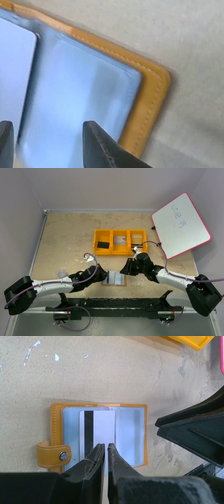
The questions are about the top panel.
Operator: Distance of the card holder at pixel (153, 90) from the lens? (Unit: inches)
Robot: 6.5
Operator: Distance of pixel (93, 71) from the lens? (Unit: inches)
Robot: 6.9
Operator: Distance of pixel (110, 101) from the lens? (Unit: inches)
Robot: 6.8
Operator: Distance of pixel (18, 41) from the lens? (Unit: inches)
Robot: 7.5
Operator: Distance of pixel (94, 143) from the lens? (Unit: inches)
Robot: 4.5
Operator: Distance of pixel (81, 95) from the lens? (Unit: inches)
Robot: 7.1
